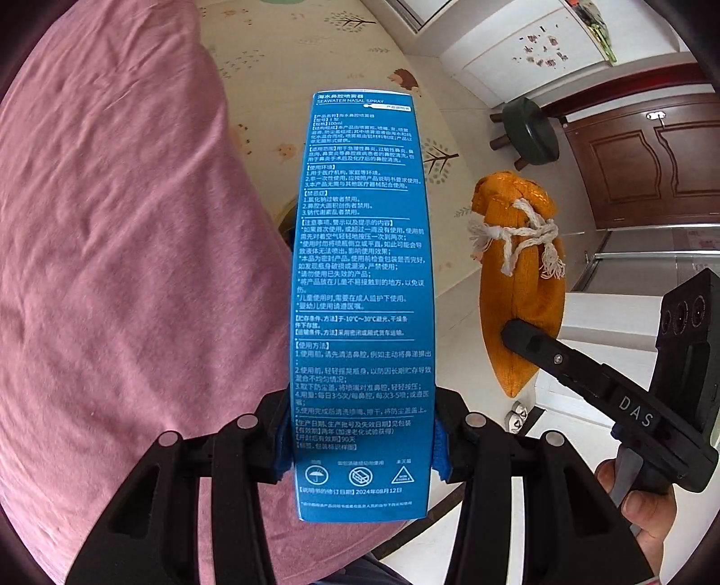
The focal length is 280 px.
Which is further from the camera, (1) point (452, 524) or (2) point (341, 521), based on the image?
(1) point (452, 524)

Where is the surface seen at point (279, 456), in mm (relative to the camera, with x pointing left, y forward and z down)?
(23, 67, 44)

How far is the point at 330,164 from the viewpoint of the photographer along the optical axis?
0.300ft

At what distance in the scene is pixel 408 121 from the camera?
0.097 meters

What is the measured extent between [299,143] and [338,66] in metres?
0.388

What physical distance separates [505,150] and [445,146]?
17.73 inches

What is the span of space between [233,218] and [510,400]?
1387mm

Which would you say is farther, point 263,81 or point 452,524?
point 452,524

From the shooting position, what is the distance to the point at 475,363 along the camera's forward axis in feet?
3.372

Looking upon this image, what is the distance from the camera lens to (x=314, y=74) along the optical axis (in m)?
0.682

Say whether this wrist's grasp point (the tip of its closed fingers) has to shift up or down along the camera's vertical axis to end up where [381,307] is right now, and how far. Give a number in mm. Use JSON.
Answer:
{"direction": "up", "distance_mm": 33}

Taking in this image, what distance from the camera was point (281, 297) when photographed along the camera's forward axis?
199 millimetres

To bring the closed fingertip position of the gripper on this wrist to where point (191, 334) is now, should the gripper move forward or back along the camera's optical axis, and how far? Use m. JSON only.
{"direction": "forward", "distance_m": 0.035}

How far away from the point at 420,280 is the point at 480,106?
1.436 metres

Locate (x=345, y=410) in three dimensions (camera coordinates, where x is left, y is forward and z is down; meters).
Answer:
(0.005, 0.080, 0.033)

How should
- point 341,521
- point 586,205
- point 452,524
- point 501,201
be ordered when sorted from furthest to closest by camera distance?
point 586,205, point 452,524, point 501,201, point 341,521

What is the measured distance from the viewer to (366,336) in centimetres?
8.3

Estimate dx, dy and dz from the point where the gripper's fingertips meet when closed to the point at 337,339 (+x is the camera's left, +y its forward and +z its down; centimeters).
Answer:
(0.7, -4.8, -2.3)

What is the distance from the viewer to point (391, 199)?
0.090 meters

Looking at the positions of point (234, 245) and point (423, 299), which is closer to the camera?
point (423, 299)

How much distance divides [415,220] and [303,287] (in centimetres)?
4.3

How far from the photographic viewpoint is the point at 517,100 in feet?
2.836

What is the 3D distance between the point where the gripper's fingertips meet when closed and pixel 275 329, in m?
0.088

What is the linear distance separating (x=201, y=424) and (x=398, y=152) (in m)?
0.210

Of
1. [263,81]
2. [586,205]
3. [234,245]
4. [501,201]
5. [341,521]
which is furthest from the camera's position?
[586,205]

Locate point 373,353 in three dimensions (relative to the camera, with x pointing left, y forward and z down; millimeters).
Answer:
(-4, 83, 16)

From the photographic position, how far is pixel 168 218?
15.6 cm
